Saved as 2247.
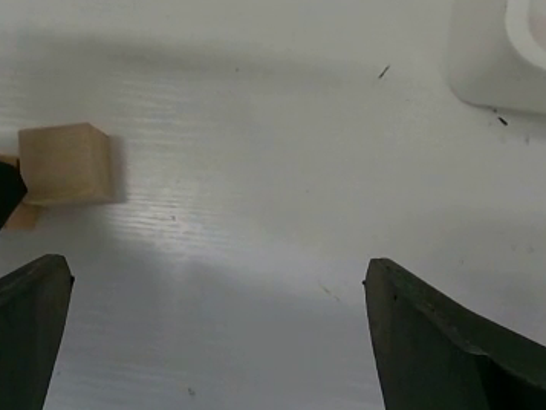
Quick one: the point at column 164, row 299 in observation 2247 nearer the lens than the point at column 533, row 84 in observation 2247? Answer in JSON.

{"value": false}

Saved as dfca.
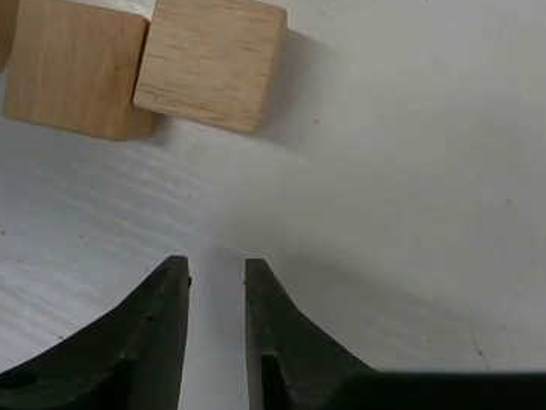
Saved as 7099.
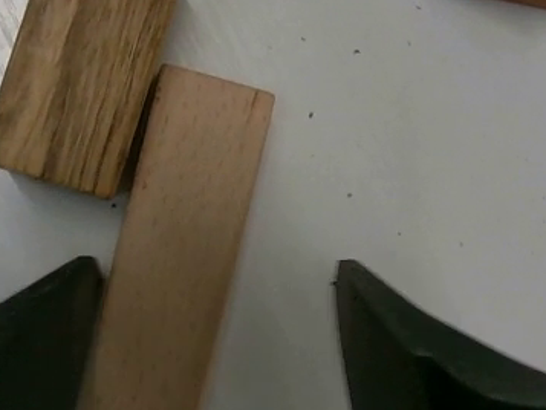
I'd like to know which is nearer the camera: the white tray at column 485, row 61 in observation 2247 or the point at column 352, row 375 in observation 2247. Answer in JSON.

{"value": "white tray at column 485, row 61 in observation 2247"}

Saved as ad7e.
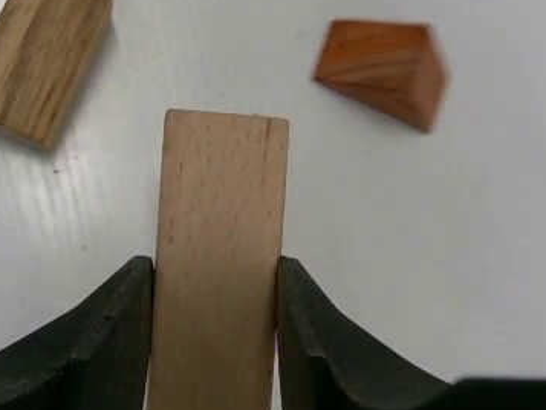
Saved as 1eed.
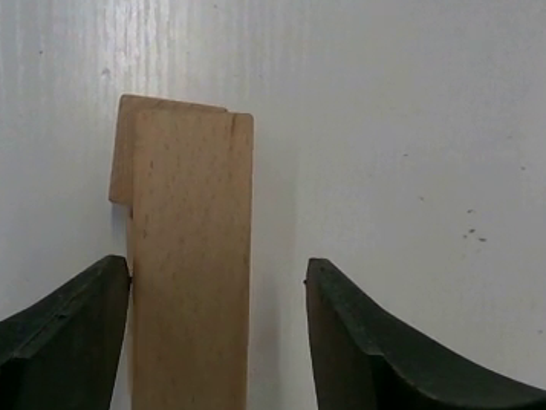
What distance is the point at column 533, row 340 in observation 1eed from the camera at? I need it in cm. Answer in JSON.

{"value_cm": 22.5}

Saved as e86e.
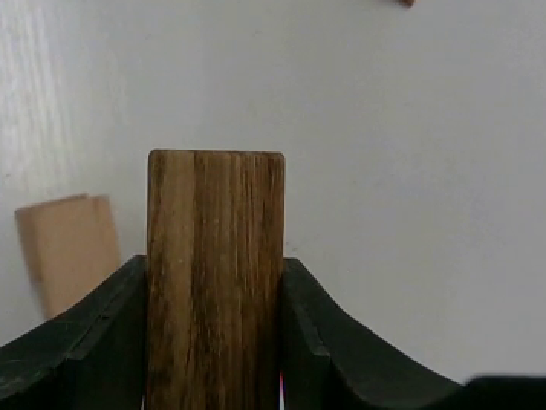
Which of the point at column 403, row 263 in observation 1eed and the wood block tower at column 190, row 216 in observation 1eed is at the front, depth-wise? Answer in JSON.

{"value": "wood block tower at column 190, row 216 in observation 1eed"}

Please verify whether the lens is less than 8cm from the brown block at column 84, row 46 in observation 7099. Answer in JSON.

{"value": false}

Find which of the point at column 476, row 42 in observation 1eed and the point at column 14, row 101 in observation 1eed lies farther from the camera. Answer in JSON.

{"value": "point at column 476, row 42 in observation 1eed"}

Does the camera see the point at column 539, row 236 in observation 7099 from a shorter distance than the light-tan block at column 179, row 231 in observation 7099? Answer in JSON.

{"value": false}

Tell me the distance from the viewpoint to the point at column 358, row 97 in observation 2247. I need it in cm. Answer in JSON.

{"value_cm": 26.3}

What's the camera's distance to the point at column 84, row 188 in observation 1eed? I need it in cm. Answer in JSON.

{"value_cm": 18.6}

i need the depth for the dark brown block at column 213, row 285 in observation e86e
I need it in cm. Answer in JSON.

{"value_cm": 12.9}

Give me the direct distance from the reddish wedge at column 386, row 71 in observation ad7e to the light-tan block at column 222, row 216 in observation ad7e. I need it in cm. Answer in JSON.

{"value_cm": 12.1}

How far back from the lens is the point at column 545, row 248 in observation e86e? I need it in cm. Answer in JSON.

{"value_cm": 36.8}

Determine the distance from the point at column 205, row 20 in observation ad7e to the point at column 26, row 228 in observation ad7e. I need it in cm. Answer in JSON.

{"value_cm": 10.6}

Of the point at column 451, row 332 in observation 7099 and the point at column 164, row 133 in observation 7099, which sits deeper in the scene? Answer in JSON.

{"value": "point at column 164, row 133 in observation 7099"}

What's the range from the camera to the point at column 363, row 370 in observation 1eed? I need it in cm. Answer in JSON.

{"value_cm": 8.4}

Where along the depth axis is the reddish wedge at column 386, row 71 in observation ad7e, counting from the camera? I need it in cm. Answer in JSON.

{"value_cm": 23.6}

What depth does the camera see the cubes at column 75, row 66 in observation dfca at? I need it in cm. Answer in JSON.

{"value_cm": 13.6}

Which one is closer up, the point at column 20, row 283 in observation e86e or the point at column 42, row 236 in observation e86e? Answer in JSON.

{"value": "point at column 42, row 236 in observation e86e"}

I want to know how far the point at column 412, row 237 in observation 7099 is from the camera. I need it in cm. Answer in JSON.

{"value_cm": 17.9}

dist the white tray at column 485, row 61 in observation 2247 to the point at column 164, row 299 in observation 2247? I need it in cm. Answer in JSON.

{"value_cm": 15.7}

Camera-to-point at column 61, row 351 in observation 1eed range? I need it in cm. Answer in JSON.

{"value_cm": 9.5}

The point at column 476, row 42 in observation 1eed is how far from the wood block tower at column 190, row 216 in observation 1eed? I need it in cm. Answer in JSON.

{"value_cm": 12.5}

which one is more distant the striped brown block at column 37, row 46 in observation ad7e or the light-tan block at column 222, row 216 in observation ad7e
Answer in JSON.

{"value": "striped brown block"}

